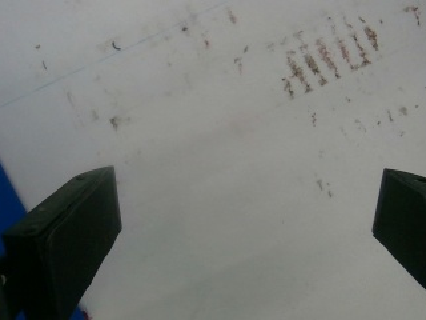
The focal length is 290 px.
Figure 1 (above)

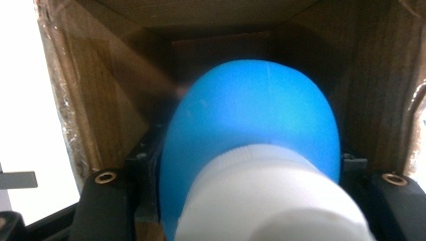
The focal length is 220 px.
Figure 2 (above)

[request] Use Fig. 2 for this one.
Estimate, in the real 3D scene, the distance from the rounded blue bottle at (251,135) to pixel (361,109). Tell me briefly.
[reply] Around 4.9 centimeters.
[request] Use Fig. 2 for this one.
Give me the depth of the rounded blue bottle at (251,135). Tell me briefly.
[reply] Approximately 6.5 centimeters.
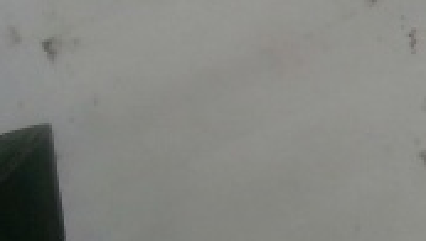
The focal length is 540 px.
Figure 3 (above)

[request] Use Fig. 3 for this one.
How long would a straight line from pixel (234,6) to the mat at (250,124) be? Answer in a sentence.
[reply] I'd say 4.4 centimeters.
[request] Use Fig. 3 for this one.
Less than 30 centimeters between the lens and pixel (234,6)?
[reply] Yes.
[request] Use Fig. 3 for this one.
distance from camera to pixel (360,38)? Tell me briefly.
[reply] Around 19.5 centimeters.
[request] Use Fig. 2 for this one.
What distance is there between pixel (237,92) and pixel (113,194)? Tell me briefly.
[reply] ~4.5 centimeters
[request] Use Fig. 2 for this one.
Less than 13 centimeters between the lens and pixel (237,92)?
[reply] Yes.
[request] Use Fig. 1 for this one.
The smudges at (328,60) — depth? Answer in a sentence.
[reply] The camera is 19.3 centimeters from the smudges at (328,60).
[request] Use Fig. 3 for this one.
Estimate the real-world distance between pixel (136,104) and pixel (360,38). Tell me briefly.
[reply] Close to 8.6 centimeters.
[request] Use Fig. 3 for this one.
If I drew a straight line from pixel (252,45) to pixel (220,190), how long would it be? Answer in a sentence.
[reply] I get 5.5 centimeters.
